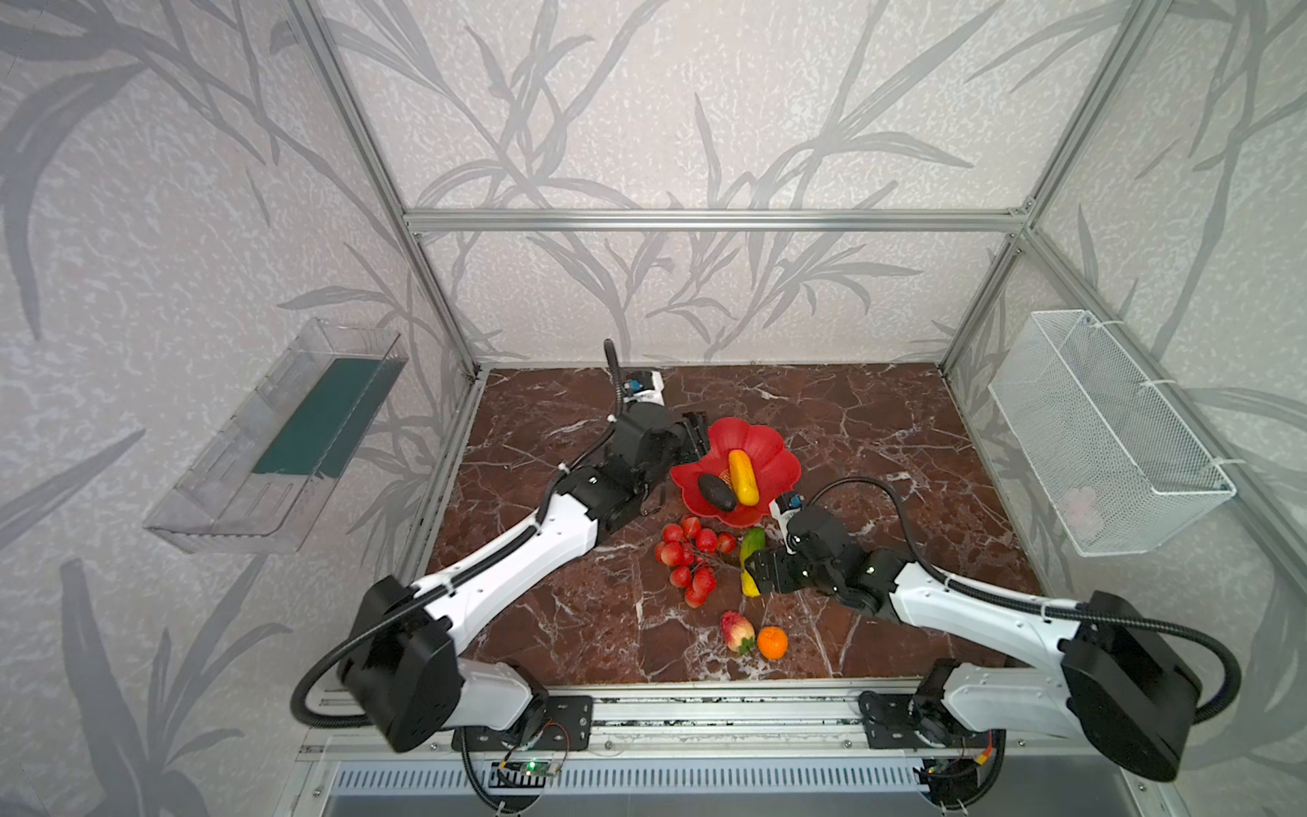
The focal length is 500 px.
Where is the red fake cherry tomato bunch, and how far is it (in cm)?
(687, 549), 87.7 cm
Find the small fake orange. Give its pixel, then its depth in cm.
(772, 641), 79.2 cm
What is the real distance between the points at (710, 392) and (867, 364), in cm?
40.9
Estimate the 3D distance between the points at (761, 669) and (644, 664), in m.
0.189
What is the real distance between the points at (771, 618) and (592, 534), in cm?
45.3
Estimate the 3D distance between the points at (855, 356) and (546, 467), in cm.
80.0
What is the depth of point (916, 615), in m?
0.580
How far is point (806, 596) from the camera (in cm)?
88.4
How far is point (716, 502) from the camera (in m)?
0.956
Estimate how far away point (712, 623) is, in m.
0.853
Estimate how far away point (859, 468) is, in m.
1.057
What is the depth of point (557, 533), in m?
0.520
